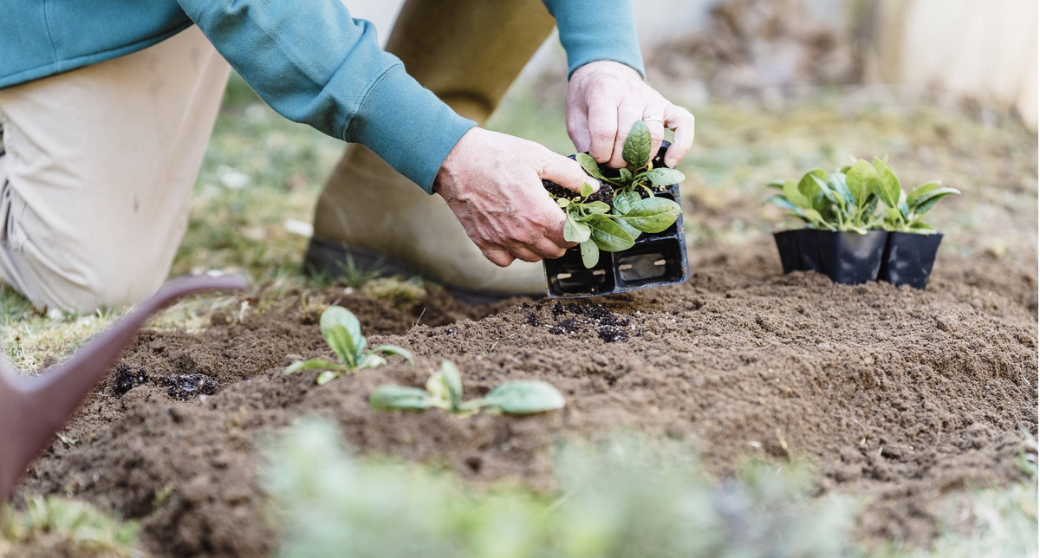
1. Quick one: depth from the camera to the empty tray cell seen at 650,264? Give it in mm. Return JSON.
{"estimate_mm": 874}
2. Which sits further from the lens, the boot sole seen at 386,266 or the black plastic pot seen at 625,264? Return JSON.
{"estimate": "boot sole"}
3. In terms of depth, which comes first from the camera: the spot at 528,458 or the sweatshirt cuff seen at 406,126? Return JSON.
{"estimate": "spot at 528,458"}
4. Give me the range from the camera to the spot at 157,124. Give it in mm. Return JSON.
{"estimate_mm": 989}
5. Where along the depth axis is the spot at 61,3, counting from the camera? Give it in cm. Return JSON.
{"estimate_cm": 86.4}
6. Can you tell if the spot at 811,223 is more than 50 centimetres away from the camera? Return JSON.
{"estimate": true}
